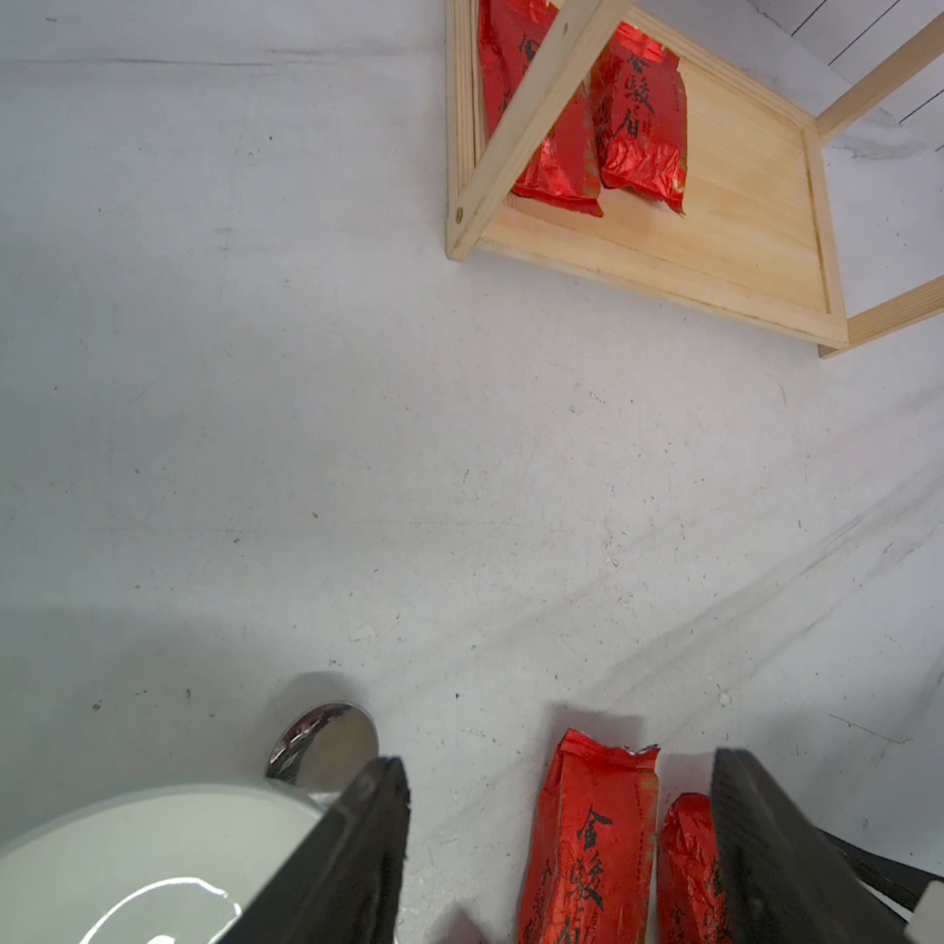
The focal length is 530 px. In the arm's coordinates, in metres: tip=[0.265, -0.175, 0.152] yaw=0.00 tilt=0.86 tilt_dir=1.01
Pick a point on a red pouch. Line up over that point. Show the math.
Red pouch: at (585, 893)
Going straight down, the gripper lands at: (361, 682)
Offset right in the picture ≈ 0.087 m
Offset up in the picture ≈ -0.077 m
Picture right, in the arm's axes = (cos(yaw), sin(yaw)) = (cos(0.00), sin(0.00)) = (1.000, 0.000)
Picture up, in the arm's axes = (-sin(yaw), cos(yaw)) = (0.000, 1.000)
Move = offset right * picture right + offset up * picture up = 0.087 * (1.000, 0.000) + (-0.077) * (0.000, 1.000) = (0.087, -0.077) m
Goal = tip + move = (0.265, -0.175) + (0.087, -0.077) = (0.352, -0.252) m
Distance to move = sqrt(0.087^2 + (-0.077)^2) = 0.116 m
Lined up already (within 0.02 m)? 0.116 >= 0.02, so no
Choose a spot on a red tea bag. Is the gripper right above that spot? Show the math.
Red tea bag: at (638, 96)
Going straight down, the gripper lands at: (361, 682)
Offset right in the picture ≈ 0.107 m
Offset up in the picture ≈ 0.270 m
Picture right, in the arm's axes = (cos(yaw), sin(yaw)) = (cos(0.00), sin(0.00)) = (1.000, 0.000)
Picture up, in the arm's axes = (-sin(yaw), cos(yaw)) = (0.000, 1.000)
Move = offset right * picture right + offset up * picture up = 0.107 * (1.000, 0.000) + 0.270 * (0.000, 1.000) = (0.107, 0.270) m
Goal = tip + move = (0.265, -0.175) + (0.107, 0.270) = (0.372, 0.095) m
Distance to move = sqrt(0.107^2 + 0.270^2) = 0.290 m
Lined up (within 0.02 m)? 0.290 >= 0.02, so no
